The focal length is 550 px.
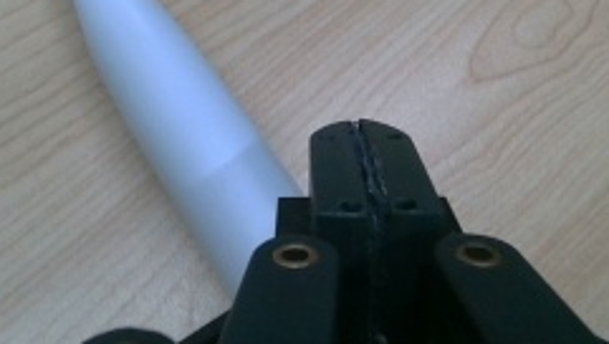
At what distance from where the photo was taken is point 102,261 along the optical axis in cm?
12.9

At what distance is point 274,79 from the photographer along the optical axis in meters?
0.15

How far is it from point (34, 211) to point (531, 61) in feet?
0.46

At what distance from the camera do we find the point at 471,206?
14.0 centimetres

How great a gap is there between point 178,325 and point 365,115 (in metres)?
0.07

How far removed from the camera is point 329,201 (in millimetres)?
82

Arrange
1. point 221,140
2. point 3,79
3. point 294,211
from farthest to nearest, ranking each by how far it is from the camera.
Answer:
point 3,79 → point 221,140 → point 294,211

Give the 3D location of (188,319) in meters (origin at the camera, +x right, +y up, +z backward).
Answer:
(-0.026, -0.033, -0.125)

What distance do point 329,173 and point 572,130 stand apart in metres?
0.09

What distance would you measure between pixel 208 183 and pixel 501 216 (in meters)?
0.07

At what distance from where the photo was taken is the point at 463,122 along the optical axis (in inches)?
5.85

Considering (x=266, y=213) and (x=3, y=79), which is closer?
(x=266, y=213)

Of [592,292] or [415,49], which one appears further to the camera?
[415,49]

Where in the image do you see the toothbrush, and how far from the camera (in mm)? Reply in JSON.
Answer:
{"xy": [140, 72], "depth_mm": 130}

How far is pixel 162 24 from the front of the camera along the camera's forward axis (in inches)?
5.43

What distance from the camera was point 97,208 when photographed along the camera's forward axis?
133 millimetres

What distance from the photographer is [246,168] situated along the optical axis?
0.371ft

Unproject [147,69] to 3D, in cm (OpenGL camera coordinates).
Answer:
(-3.8, 2.5, -13.0)
